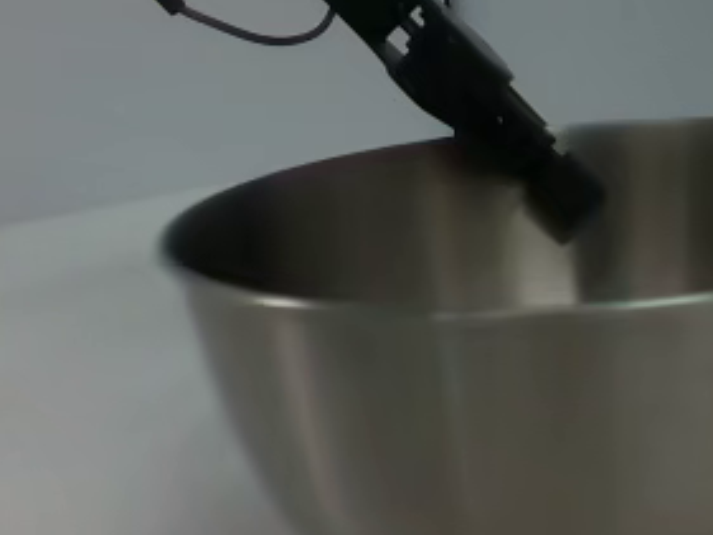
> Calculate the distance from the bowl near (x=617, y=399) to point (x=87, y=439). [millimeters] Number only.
262
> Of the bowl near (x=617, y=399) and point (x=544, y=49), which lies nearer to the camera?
bowl near (x=617, y=399)
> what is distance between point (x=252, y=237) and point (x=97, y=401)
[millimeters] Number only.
151
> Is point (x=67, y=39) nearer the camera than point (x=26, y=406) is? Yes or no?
No.
